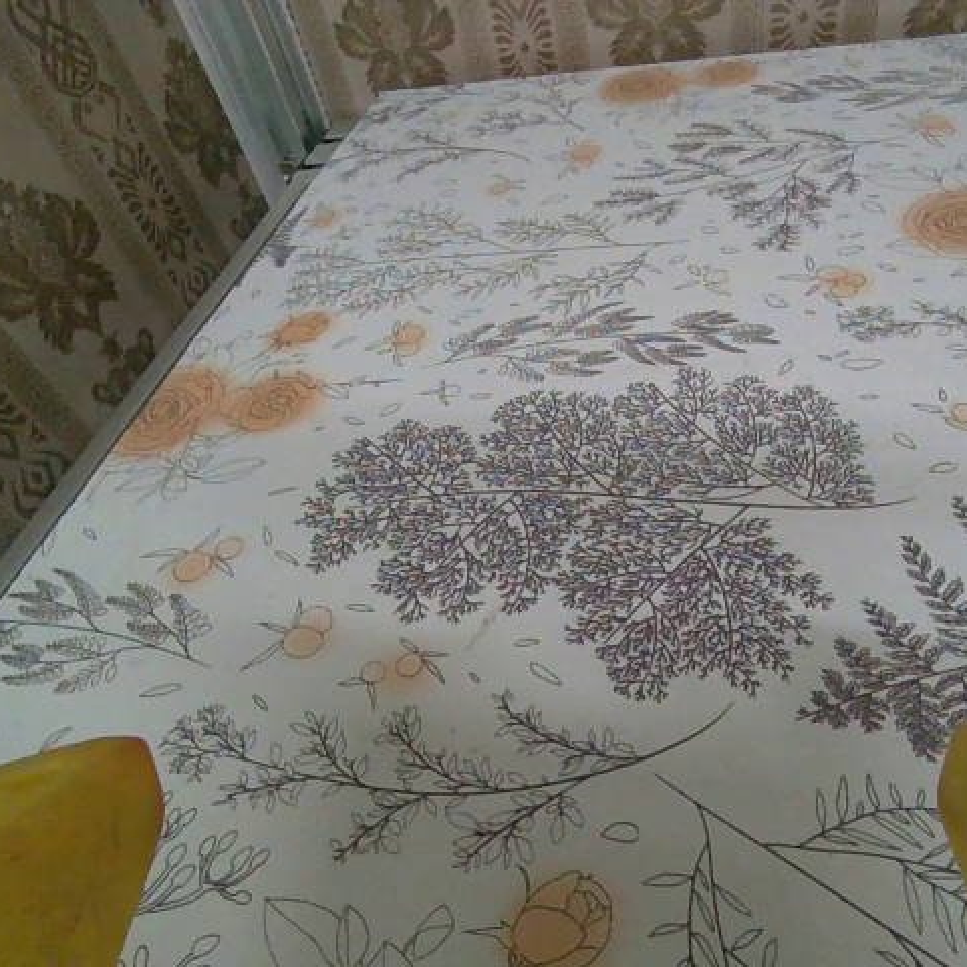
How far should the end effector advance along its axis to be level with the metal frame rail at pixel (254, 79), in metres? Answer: 0.413
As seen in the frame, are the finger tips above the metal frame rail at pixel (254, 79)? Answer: no
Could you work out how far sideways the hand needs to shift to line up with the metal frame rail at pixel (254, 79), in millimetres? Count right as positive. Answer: -156
